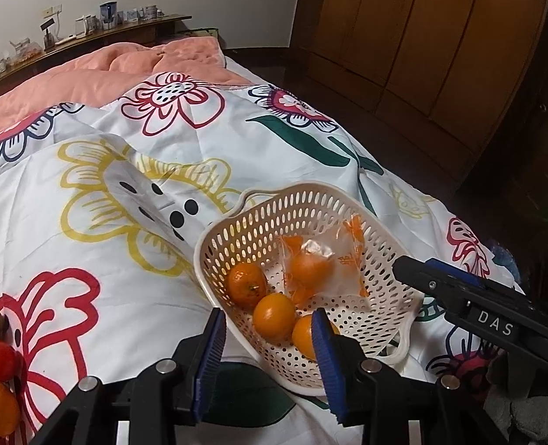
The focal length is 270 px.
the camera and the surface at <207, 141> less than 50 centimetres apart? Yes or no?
Yes
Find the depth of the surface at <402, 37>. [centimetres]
Approximately 125.6 centimetres
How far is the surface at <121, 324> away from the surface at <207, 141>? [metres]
Approximately 0.292 metres
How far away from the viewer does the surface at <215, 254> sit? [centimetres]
Approximately 22.0 centimetres
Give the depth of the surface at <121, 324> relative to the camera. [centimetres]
Approximately 11.4 centimetres
